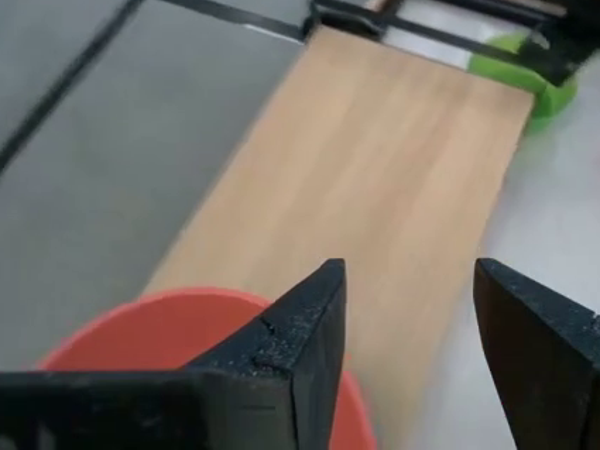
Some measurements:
In the wrist camera, up or down from the end effector centerline, how far is the lime green bowl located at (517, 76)? -> up 2.2 centimeters
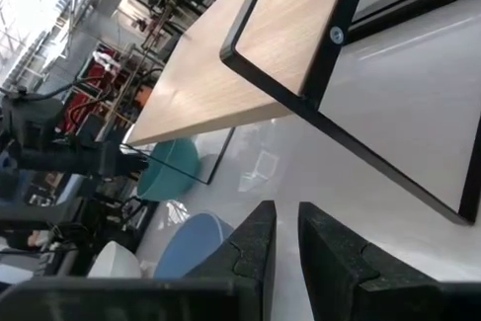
In the wrist camera, up or down from the end effector centerline, how far is the black frame rail located at (303, 102)? -> up 3.3 centimeters
